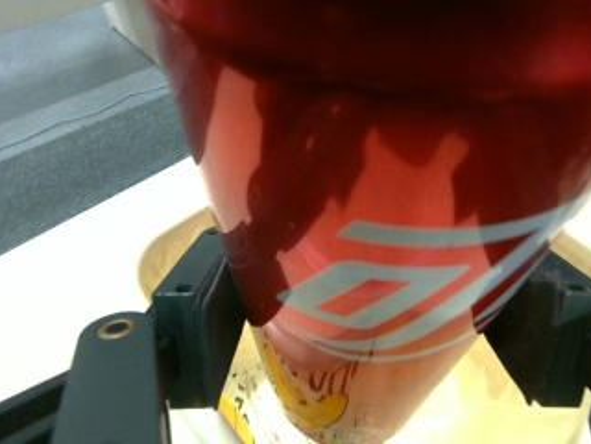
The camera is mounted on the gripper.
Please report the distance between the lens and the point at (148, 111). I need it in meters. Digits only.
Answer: 1.48
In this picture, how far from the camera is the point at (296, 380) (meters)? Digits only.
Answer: 0.09
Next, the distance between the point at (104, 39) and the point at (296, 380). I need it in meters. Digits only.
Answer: 2.06
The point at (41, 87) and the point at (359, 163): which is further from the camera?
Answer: point at (41, 87)
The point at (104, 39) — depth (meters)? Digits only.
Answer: 1.79
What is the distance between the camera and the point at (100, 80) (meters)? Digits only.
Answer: 1.61
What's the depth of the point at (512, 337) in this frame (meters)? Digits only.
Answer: 0.08
